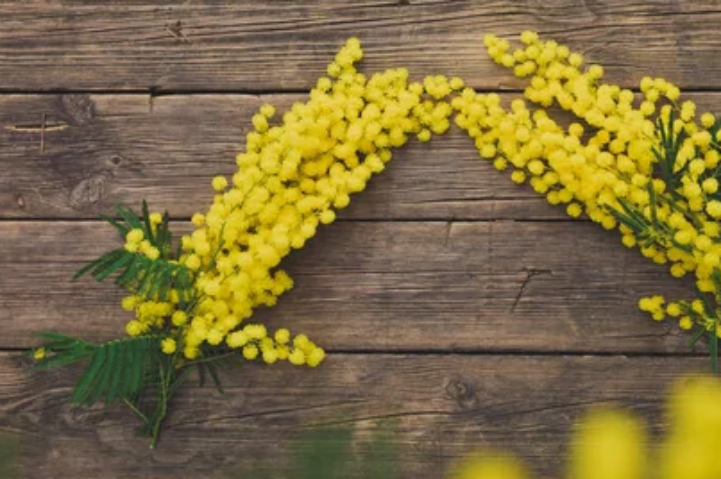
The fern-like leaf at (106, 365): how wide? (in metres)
From the image, the width of the fern-like leaf at (106, 365) is estimated at 0.038 metres.
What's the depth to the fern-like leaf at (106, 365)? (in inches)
The camera is separated from the fern-like leaf at (106, 365) by 34.8 inches.
